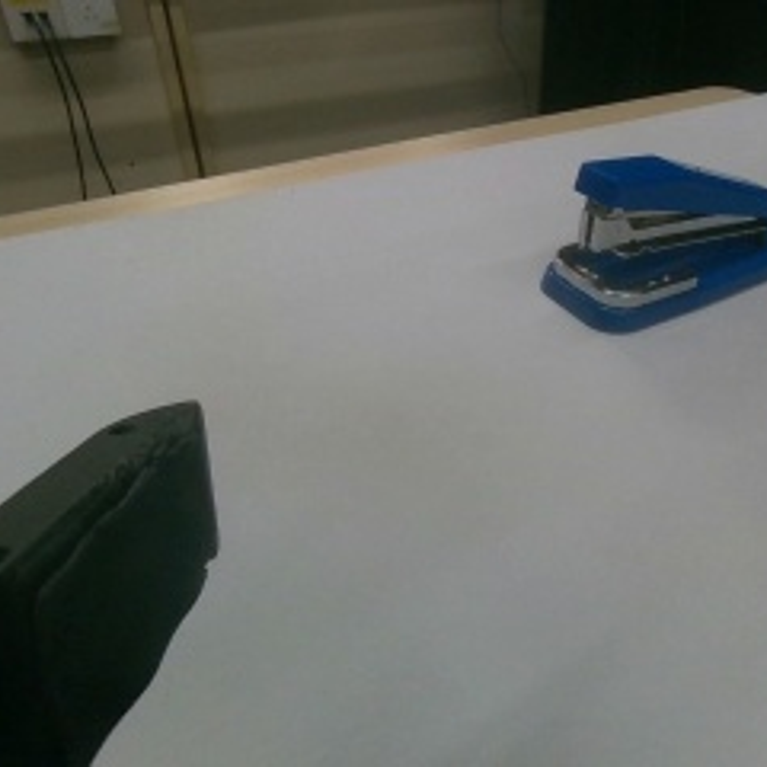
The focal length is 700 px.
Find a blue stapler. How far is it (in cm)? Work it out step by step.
Location: (685, 238)
Endpoints: (660, 322), (701, 171)
Apparent span = √((701 − 660)² + (322 − 171)²) = 156 px
Real span ≈ 6.8 cm
Distance = focal length × real span / apparent span = 700 × 6.8 / 156 = 30.5 cm
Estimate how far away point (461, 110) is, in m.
1.752
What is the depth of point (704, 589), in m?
0.191
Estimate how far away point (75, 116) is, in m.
1.253
